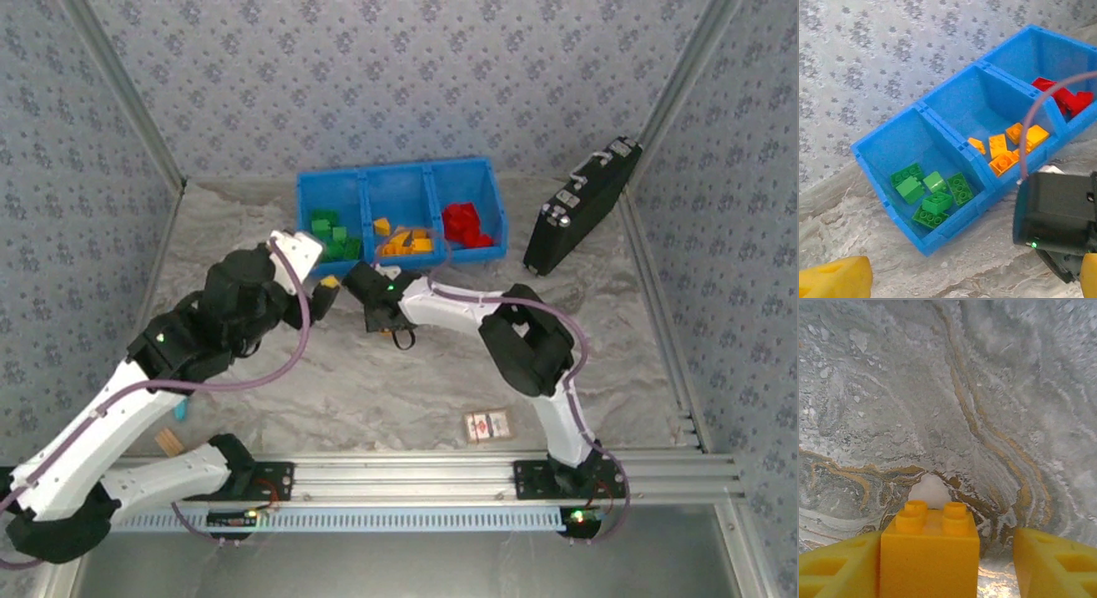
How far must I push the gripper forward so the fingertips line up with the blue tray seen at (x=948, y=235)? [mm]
283 millimeters

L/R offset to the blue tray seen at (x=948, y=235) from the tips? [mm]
41 millimeters to the left

